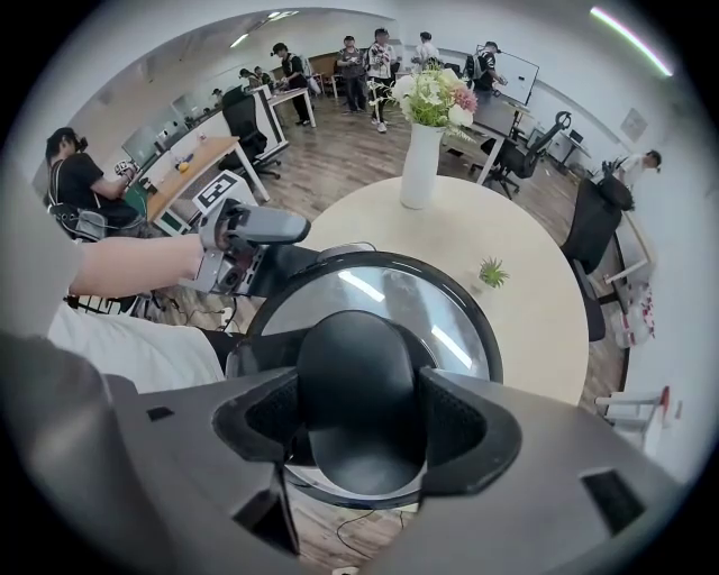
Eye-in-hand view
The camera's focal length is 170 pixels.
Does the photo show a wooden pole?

No.

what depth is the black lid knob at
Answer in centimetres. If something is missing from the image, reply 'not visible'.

Along the camera's viewing axis, the black lid knob is 9.0 cm out.

